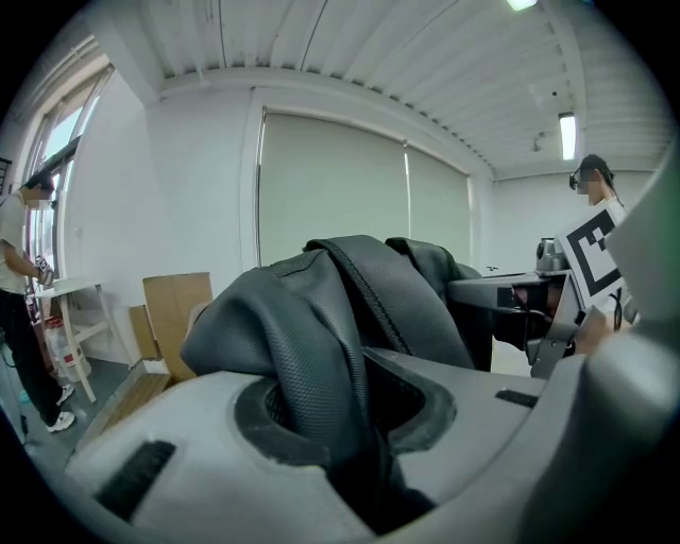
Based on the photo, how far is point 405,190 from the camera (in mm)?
1815

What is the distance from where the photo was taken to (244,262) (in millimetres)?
1124

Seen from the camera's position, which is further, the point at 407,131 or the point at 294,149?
the point at 407,131

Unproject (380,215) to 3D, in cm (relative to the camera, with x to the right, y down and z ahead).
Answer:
(46.5, -63.7, 174.3)

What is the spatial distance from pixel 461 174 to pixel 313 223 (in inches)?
113.05

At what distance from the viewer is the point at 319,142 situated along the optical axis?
1.37m

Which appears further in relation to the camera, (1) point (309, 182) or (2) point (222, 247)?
(1) point (309, 182)

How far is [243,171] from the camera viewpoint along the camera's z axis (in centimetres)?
102.7

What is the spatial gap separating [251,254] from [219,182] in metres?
0.65

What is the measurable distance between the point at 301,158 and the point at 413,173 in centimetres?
145.4

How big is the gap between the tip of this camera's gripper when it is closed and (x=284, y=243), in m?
1.45

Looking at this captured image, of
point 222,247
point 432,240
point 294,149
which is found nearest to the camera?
point 222,247

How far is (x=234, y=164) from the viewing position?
3.275ft

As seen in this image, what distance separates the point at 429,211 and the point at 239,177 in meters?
2.27

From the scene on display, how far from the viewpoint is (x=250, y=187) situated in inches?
41.98

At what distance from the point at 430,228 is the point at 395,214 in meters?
0.67

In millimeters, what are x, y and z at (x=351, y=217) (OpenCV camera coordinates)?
(114, -562, 1625)

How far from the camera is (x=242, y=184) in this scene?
104.1cm

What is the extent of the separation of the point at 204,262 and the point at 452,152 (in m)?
3.44

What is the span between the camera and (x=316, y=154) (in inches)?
54.52

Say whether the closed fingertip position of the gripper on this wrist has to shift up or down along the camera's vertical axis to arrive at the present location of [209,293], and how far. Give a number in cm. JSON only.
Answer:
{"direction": "down", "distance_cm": 13.2}

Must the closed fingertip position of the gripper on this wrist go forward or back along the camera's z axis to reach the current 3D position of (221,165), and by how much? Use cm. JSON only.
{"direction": "forward", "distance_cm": 85.0}

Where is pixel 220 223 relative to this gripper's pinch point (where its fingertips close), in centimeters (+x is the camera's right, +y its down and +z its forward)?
(-93.0, -41.6, 92.8)

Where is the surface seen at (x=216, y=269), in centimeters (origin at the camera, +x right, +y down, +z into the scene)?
(-97.1, -1.0, 107.0)

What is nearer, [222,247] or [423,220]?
[222,247]

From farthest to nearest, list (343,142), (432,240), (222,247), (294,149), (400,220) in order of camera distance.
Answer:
(432,240) > (400,220) > (343,142) > (294,149) > (222,247)

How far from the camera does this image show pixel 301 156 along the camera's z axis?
52.77 inches
